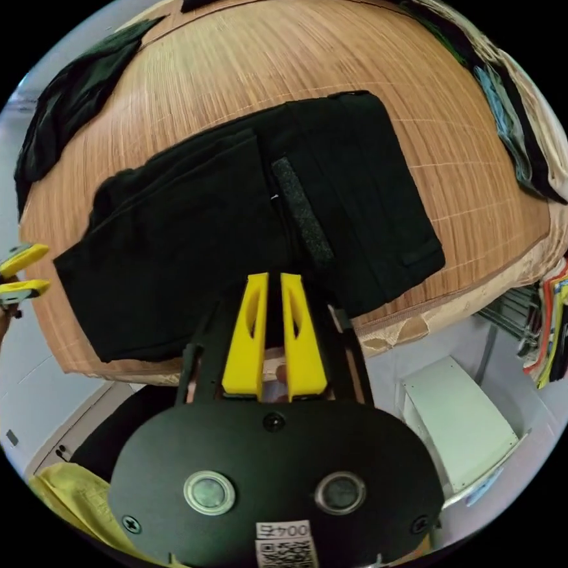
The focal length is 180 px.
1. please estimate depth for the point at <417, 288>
Depth: 19.9 centimetres.
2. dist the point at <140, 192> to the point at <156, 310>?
I get 16.1 centimetres.
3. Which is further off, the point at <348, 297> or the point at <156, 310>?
That's the point at <156, 310>.
